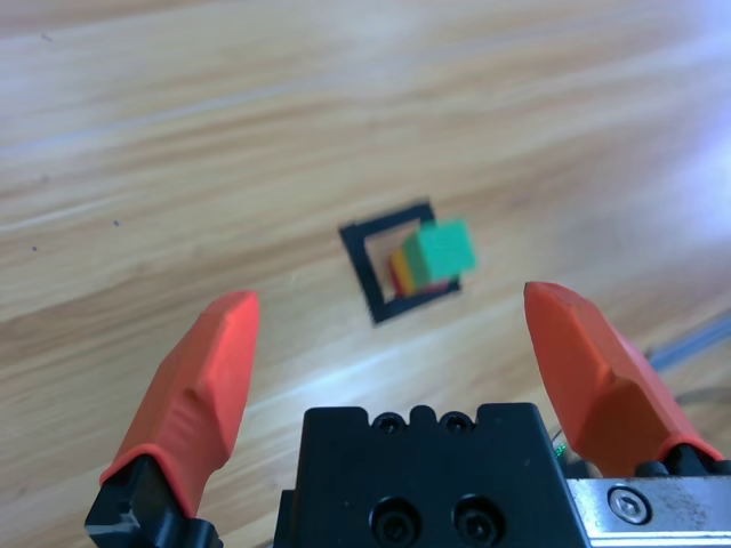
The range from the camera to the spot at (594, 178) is 521 mm.
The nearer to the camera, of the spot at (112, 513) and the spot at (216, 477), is the spot at (112, 513).
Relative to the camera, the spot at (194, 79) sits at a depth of 434 mm.
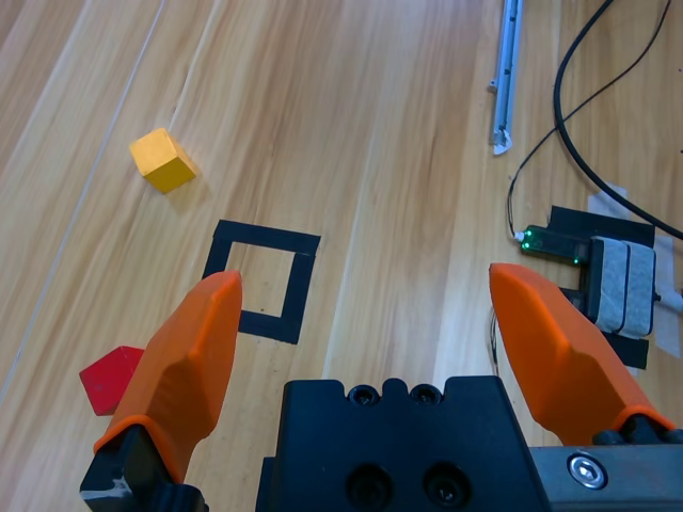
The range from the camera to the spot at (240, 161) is 427 mm.
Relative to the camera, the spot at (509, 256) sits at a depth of 371 mm.
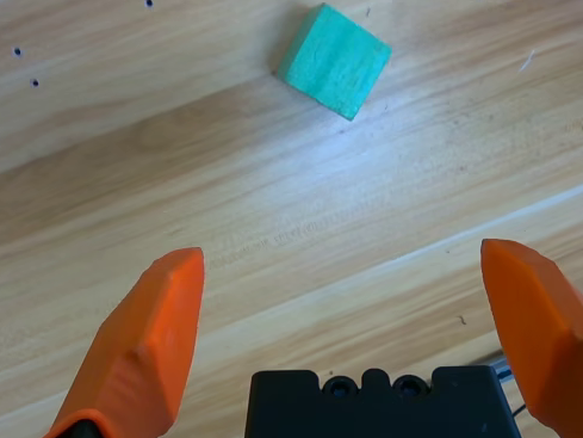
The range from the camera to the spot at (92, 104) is 255 mm.
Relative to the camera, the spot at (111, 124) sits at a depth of 259 mm.
